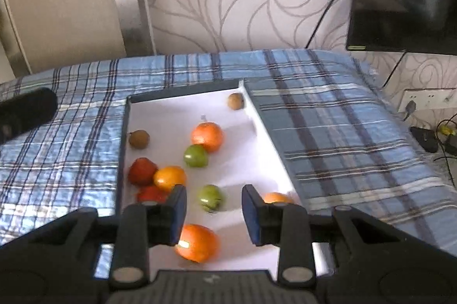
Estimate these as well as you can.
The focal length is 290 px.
(1) If the image is revealed gradually from the bottom up, which of the wall socket or the green apple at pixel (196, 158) appears first?
[A] the wall socket
[B] the green apple
Solution: B
(2) Starting your eye at the green apple in the image and moving it to the wall socket, does your gaze move right or left?
[A] left
[B] right
Solution: B
(3) Suppose something hits the large orange fruit at pixel (207, 135) on the side next to the wall socket. Does the large orange fruit at pixel (207, 135) move right or left in the image?
[A] left
[B] right
Solution: A
